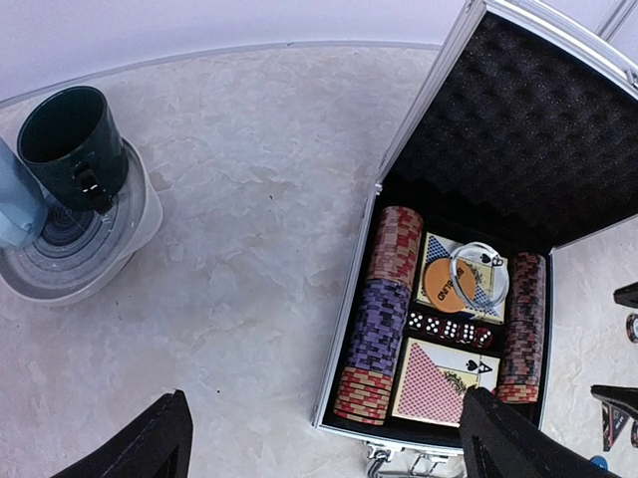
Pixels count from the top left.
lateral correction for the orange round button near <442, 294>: right
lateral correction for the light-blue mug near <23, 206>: left
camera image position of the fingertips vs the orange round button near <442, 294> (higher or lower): lower
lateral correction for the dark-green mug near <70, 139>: left
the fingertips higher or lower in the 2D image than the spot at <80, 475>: higher
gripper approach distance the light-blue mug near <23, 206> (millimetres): 148
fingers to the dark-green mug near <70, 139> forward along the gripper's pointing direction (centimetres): 22.5
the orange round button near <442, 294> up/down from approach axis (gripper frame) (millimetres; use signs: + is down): 79
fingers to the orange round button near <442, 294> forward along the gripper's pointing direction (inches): 6.7
